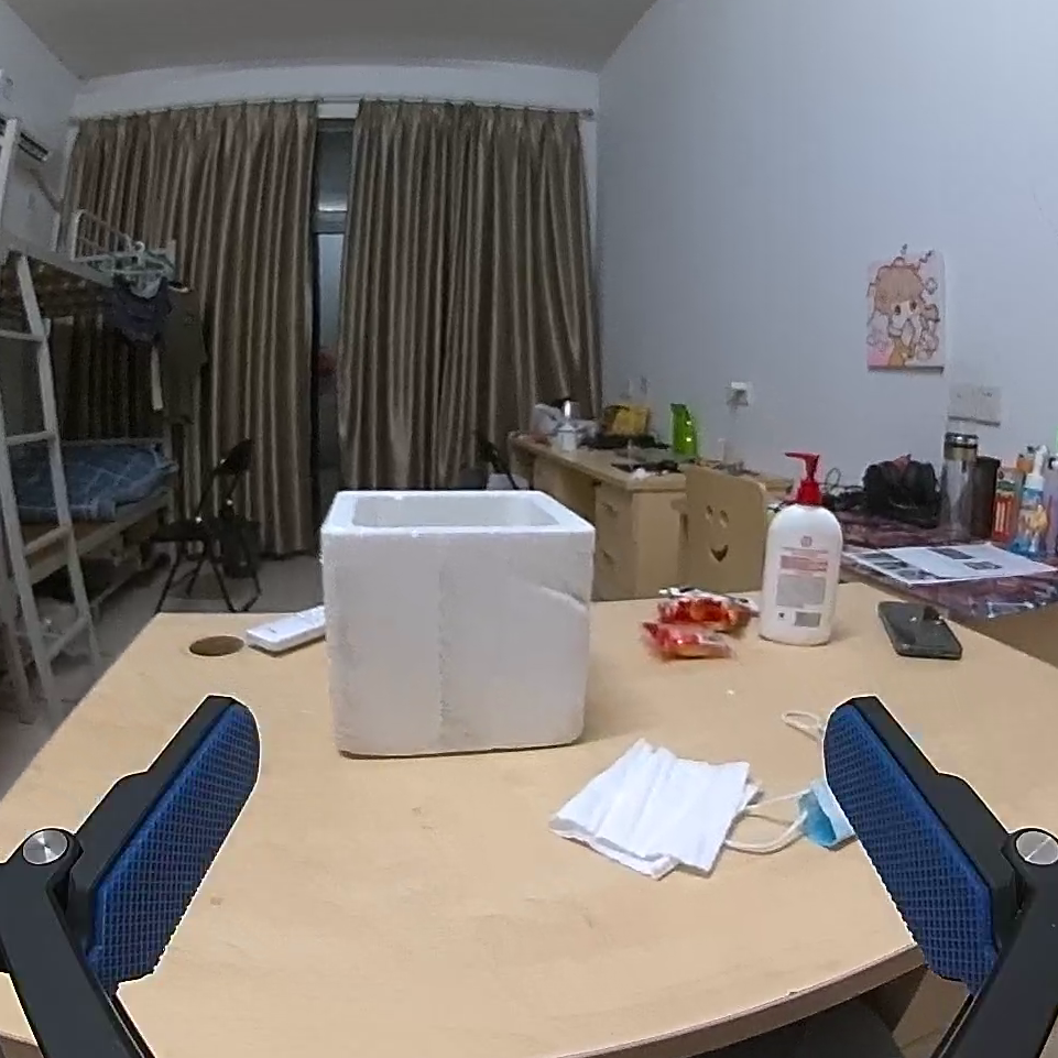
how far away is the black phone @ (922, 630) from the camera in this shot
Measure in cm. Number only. 65.7
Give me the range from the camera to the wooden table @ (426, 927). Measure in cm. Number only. 27.8
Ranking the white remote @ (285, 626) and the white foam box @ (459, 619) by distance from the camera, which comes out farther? white remote
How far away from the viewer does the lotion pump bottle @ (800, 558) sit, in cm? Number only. 64.7
